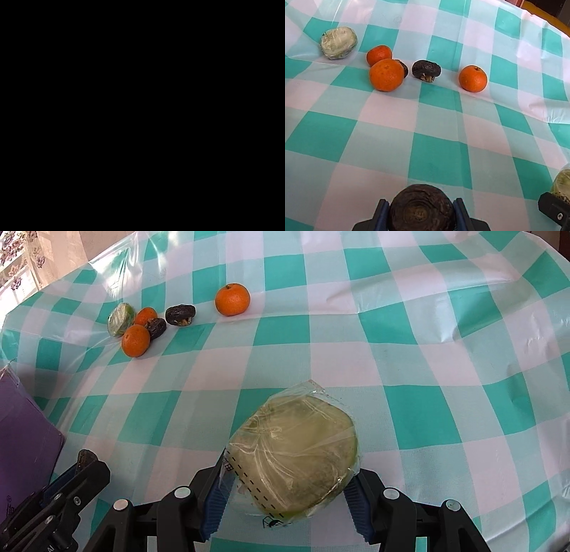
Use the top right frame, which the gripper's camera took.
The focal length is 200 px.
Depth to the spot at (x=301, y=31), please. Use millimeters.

271mm

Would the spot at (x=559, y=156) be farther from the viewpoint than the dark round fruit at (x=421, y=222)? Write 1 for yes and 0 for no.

1

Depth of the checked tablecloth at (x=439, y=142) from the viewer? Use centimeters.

20.0cm

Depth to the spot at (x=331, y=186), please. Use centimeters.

13.1cm

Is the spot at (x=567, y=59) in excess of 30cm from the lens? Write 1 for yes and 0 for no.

1

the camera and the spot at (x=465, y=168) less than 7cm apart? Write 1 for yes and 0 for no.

0

